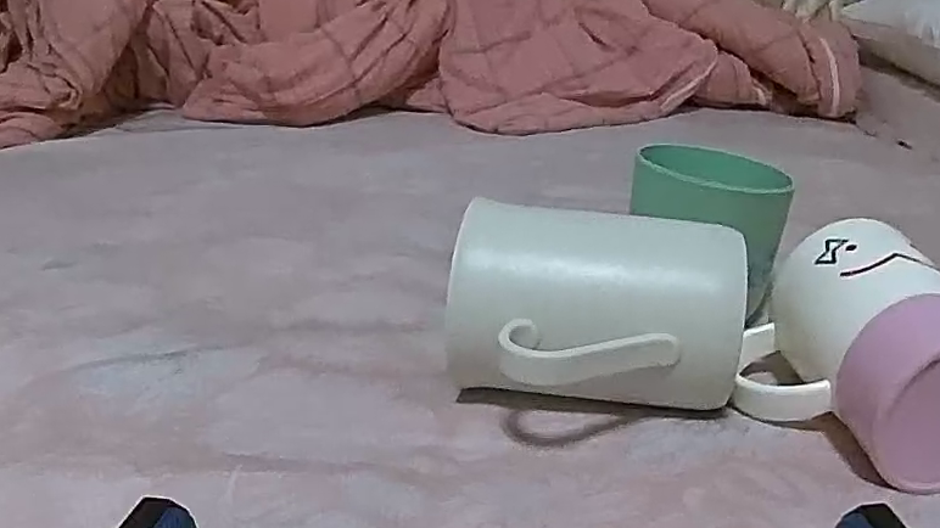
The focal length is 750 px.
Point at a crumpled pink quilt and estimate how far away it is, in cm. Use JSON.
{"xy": [368, 44], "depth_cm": 100.5}
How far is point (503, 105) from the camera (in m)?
1.003
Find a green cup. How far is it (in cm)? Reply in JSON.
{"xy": [715, 202], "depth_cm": 36.6}
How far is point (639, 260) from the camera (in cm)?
27.6
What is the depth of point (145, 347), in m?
0.324
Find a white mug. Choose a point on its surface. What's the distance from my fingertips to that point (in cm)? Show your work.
Where the fingertips would meet: at (508, 484), depth ~ 13.1 cm
White mug: at (593, 305), depth ~ 27.2 cm
Forward = object depth - fingertip depth = 27.2 - 13.1 = 14.1 cm
Right of the fingertips ~ 3.1 cm
Down from the fingertips ~ -2.9 cm
Total distance = sqrt(forward**2 + right**2 + down**2) = sqrt(14.1**2 + 3.1**2 + (-2.9)**2) = 14.7 cm
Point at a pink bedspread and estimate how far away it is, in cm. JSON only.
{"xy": [149, 403], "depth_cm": 27.3}
